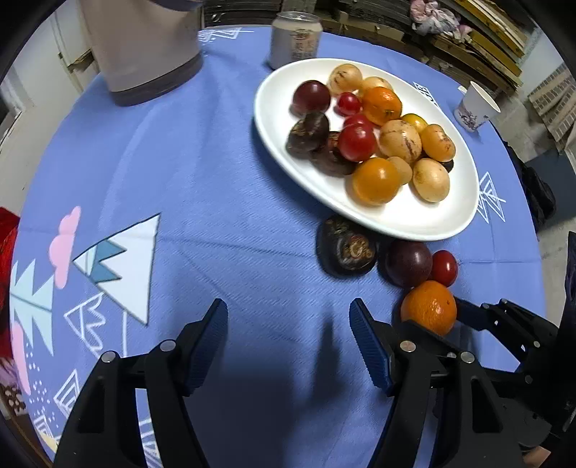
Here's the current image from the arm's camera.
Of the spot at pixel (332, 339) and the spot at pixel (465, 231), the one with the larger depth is the spot at pixel (465, 231).
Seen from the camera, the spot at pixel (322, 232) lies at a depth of 15.7 centimetres.
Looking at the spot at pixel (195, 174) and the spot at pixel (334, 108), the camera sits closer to the spot at pixel (195, 174).
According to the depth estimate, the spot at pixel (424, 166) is 17.0 centimetres from the camera.
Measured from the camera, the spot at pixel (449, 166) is 18.8 centimetres away.
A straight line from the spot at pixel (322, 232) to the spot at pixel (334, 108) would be 15.7 centimetres long.
